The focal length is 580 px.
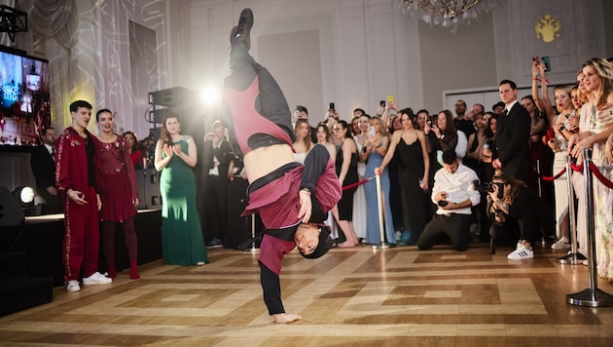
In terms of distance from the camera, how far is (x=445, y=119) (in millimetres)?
6227

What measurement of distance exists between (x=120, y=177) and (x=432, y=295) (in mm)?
2951

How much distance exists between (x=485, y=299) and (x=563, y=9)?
8.07m

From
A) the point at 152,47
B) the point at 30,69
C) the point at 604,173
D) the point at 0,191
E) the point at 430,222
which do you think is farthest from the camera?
the point at 152,47

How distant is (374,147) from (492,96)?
4657 millimetres

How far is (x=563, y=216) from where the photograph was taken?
5297 millimetres

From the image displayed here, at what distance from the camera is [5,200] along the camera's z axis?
431cm

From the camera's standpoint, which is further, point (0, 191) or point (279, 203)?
point (0, 191)

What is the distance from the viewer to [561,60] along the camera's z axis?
9.88m

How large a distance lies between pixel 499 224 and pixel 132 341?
347 cm

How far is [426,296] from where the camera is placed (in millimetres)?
3578

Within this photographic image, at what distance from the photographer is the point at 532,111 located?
6.04 meters

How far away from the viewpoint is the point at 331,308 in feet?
11.3

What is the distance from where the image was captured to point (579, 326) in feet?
8.93

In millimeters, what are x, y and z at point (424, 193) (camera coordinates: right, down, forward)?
(1284, 217, 6328)

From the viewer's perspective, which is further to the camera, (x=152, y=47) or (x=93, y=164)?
(x=152, y=47)

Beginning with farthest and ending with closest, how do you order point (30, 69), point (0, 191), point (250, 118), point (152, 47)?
point (152, 47) → point (30, 69) → point (0, 191) → point (250, 118)

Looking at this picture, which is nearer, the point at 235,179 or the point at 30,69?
the point at 235,179

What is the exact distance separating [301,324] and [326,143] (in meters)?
3.56

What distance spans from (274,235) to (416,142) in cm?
367

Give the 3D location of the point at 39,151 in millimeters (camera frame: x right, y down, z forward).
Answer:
(-3295, -270, 7188)

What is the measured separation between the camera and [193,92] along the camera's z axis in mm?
10281

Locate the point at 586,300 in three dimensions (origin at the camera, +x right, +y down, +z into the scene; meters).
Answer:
(1.49, 0.68, 3.11)
